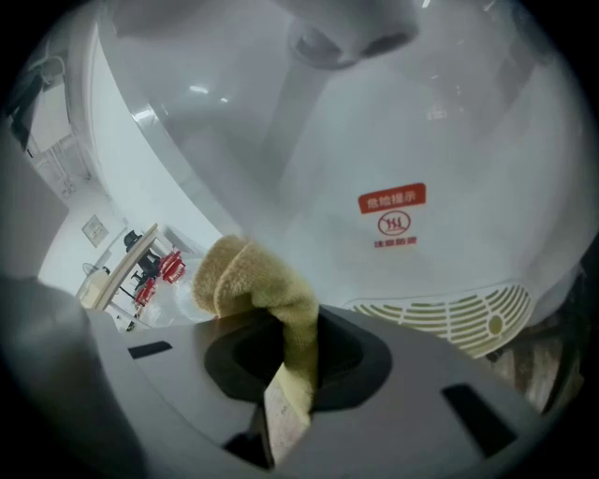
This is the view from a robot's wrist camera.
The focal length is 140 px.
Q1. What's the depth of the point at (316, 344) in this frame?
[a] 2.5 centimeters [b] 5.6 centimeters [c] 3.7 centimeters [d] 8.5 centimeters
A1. [d] 8.5 centimeters

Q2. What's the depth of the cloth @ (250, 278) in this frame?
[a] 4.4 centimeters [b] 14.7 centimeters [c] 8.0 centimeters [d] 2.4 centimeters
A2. [c] 8.0 centimeters

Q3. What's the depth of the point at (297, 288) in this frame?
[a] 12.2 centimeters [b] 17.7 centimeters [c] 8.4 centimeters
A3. [c] 8.4 centimeters

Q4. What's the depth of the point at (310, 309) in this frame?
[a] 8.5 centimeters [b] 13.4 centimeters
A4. [a] 8.5 centimeters

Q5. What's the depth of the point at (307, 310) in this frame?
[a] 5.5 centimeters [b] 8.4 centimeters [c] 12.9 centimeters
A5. [b] 8.4 centimeters

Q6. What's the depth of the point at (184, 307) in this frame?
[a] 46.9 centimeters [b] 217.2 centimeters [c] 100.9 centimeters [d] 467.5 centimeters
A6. [a] 46.9 centimeters

